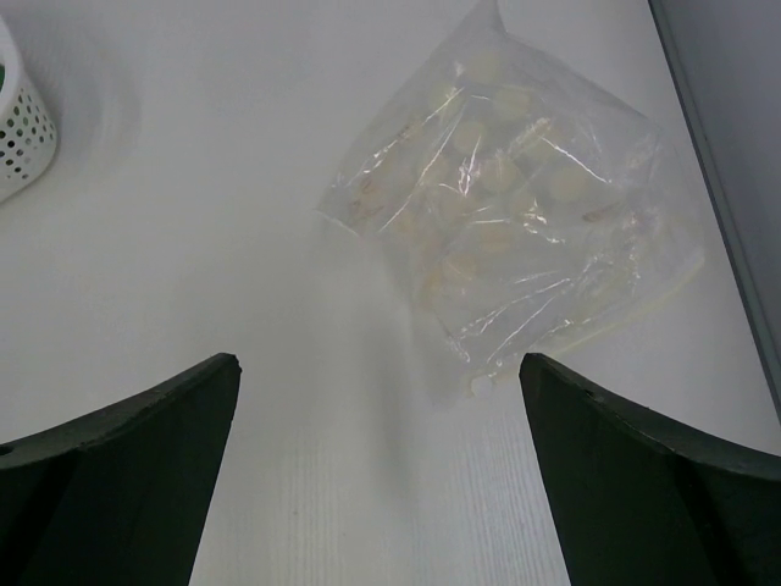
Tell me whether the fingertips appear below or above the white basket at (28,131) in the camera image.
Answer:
The fingertips appear below the white basket at (28,131) in the camera image.
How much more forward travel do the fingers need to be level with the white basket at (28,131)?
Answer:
Something like 28.1 cm.
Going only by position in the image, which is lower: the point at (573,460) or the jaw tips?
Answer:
The point at (573,460) is lower in the image.
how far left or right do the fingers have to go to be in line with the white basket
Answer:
Close to 29.8 cm to the left.
